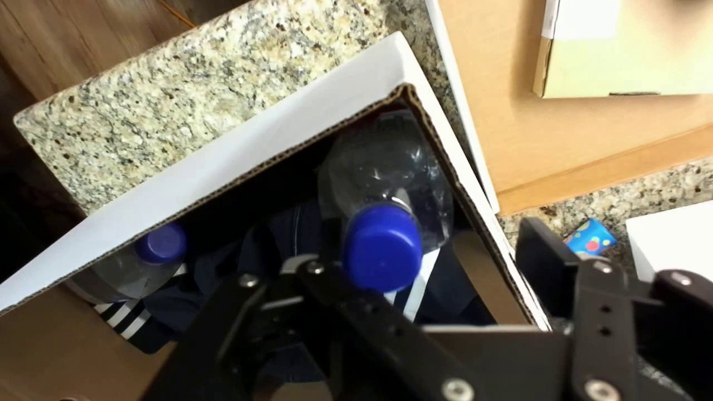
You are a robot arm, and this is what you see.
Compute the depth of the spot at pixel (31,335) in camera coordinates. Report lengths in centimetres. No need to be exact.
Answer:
35
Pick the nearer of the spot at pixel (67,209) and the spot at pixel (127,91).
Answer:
spot at pixel (127,91)
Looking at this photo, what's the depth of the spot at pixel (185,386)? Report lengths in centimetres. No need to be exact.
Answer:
8
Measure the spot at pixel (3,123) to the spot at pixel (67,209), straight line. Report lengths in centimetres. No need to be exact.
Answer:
35
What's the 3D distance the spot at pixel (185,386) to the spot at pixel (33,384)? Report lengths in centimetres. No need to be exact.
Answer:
37
